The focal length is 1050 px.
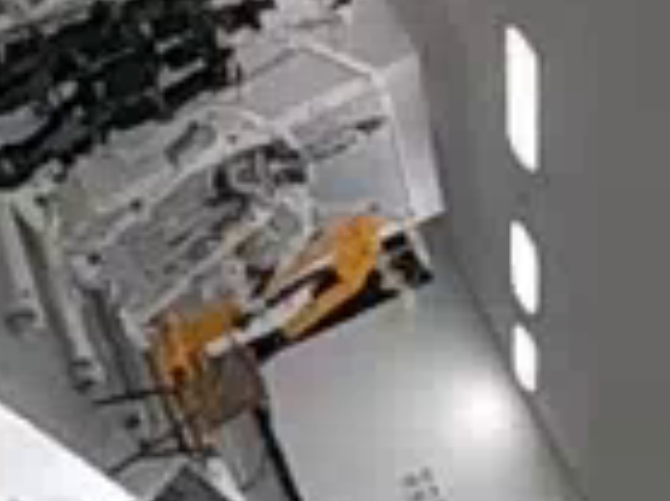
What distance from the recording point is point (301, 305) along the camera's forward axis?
6.591m

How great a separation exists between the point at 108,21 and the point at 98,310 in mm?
2457

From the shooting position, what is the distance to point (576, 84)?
5.272m

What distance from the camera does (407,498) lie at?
8198 millimetres

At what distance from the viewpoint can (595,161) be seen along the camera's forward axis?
5.452m

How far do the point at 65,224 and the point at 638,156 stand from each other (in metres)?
2.779

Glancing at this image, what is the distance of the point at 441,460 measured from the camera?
8224 millimetres

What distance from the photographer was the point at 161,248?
5572mm

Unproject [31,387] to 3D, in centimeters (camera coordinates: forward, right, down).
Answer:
(385.0, -114.3, 51.5)

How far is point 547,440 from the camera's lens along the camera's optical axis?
8.314 meters

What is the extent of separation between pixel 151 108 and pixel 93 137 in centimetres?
21.7

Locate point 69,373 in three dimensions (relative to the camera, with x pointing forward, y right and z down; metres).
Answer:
(4.421, -1.144, 0.527)

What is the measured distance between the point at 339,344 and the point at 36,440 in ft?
22.542

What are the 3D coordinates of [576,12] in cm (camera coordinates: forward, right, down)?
(484.2, 107.9, -108.8)

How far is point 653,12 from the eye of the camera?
410.6cm

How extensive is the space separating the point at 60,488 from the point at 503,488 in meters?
7.278

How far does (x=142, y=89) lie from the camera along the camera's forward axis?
3323 mm
